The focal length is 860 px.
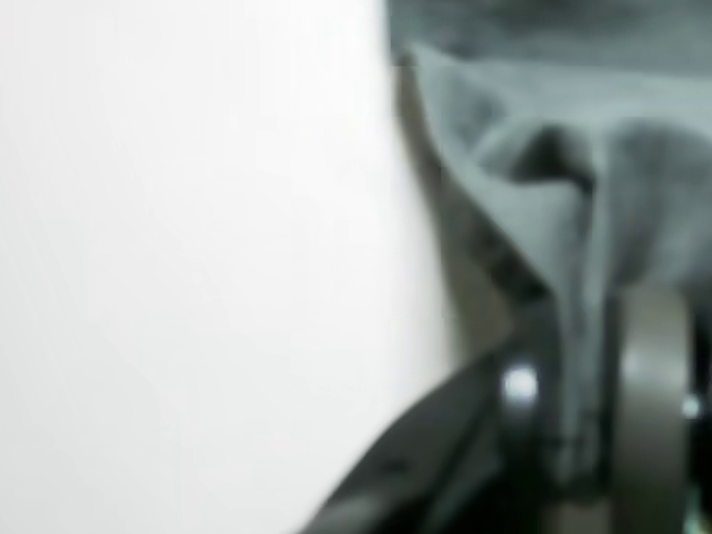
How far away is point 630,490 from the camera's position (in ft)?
0.29

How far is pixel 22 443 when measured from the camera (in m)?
0.19

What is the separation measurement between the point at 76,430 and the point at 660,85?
130 millimetres

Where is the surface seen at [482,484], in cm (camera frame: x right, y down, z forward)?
(1.3, 2.2, 8.6)

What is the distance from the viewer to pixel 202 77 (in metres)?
0.18

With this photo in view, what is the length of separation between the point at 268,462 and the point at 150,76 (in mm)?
77

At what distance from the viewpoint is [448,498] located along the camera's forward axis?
0.08m

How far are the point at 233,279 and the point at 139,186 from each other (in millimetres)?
26

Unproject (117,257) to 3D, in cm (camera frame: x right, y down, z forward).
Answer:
(-4.3, -0.1, 18.6)

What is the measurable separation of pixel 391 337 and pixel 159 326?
45mm

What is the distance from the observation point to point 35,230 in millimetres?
192

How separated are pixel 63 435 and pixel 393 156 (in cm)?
8.4

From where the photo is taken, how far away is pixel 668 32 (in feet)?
0.51

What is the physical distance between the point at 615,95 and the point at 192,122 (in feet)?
0.27

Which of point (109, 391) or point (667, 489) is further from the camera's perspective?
point (109, 391)

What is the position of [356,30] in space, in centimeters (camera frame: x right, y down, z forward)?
(0.2, -4.4, 17.6)

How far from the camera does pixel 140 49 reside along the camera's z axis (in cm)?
18.9

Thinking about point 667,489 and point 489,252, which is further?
point 489,252

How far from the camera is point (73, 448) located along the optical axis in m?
0.18

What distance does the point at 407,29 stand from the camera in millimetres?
170
